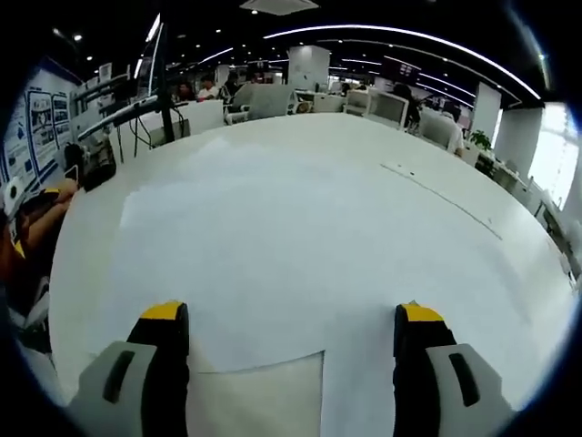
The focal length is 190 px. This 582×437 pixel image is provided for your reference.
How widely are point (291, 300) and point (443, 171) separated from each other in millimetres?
483

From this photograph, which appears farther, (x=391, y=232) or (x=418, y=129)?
(x=418, y=129)

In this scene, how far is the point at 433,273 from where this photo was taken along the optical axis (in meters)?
0.138

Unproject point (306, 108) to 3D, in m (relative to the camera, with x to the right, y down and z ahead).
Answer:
(0.274, -1.988, 2.971)

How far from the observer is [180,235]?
16.3 cm

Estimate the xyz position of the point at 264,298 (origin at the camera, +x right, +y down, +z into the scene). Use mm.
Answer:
(-19, 53, 124)

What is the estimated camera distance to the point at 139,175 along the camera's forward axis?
26.9cm

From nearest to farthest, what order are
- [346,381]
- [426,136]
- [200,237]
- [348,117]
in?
[346,381]
[200,237]
[348,117]
[426,136]

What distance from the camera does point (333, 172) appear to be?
27.5 centimetres

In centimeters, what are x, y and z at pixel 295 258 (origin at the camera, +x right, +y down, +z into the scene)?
(0.3, 3.0, 15.2)

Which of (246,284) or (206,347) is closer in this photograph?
(206,347)

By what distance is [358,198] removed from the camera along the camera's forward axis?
22.5cm

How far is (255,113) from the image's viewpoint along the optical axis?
1.798 meters

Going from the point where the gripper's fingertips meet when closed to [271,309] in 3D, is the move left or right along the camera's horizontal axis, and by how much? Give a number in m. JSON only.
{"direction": "left", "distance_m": 0.025}

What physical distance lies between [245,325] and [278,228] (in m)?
0.094

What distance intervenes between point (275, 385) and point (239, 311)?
55 mm

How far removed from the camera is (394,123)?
168.2cm

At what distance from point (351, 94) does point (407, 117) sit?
1.533 metres

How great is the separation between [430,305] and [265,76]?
17.716 ft

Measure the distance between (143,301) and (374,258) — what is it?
0.197m

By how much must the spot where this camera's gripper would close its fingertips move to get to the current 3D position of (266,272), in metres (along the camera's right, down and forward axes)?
(-0.030, -0.016, 0.013)

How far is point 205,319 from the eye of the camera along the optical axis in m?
0.107

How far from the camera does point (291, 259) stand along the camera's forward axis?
15.1cm

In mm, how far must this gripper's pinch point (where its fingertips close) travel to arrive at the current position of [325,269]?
28

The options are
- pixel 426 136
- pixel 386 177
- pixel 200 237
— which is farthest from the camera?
pixel 426 136

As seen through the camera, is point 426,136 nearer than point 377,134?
No

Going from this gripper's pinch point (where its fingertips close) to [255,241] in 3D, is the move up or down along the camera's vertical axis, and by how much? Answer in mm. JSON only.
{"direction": "up", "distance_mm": 37}
